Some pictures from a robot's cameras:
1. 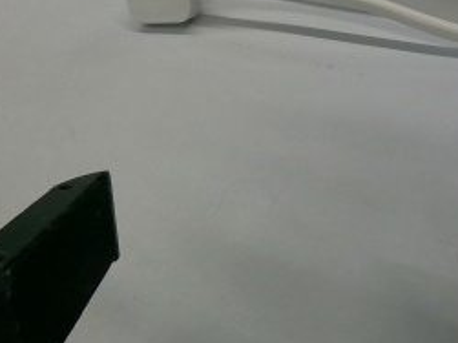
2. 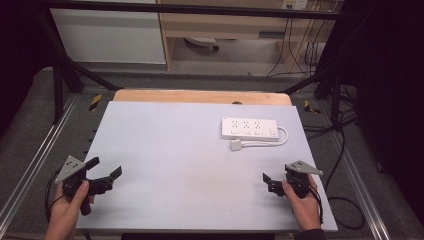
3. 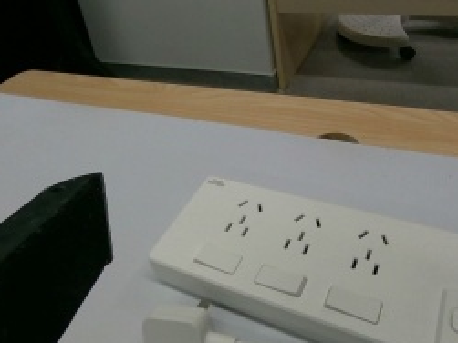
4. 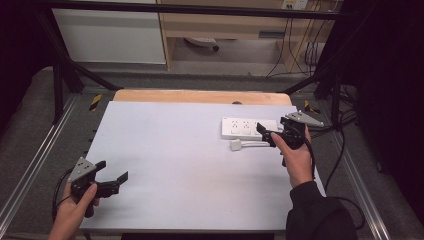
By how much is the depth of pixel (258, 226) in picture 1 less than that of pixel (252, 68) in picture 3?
143.9 centimeters
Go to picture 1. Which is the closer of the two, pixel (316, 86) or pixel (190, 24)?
pixel (316, 86)
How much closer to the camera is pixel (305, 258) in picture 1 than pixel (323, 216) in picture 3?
14.3 centimeters
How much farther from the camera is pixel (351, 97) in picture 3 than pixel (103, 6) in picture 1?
127.2 centimeters
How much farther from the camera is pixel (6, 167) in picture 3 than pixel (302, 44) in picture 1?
24.5 centimeters
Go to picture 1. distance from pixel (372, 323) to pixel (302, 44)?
approximately 13.1 centimeters
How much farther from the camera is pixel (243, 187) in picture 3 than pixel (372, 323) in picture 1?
19.4 centimeters
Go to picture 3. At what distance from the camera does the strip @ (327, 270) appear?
approximately 23.7 centimeters
